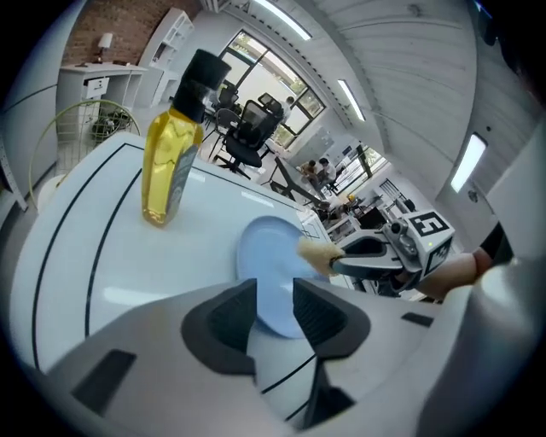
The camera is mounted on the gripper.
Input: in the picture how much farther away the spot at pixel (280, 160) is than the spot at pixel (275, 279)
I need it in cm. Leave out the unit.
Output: 127.9
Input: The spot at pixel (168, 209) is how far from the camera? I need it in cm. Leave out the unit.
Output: 14.2
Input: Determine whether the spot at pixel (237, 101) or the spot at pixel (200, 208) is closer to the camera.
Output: spot at pixel (200, 208)
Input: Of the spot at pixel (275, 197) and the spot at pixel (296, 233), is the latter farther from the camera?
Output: No.
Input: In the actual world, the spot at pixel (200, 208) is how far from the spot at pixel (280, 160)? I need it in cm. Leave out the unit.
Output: 148.0
